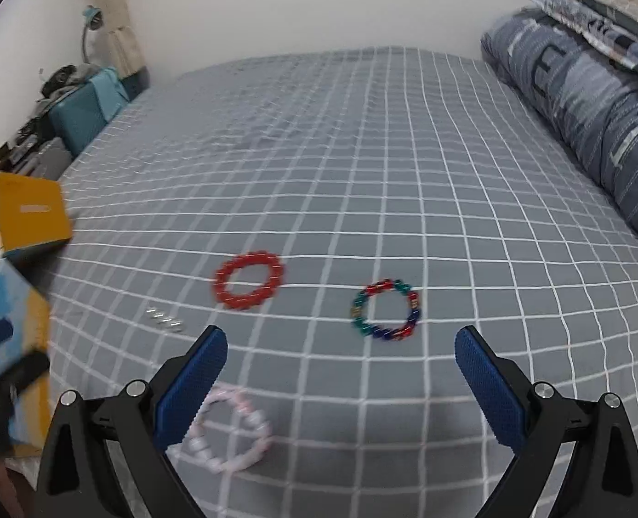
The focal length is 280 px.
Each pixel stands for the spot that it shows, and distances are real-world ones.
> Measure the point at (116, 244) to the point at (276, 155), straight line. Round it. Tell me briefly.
approx 31 centimeters
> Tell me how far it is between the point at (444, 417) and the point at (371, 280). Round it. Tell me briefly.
About 15 centimeters.
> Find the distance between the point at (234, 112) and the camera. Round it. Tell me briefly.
About 65 centimeters from the camera.
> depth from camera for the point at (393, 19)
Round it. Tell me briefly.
The depth is 68 centimeters.
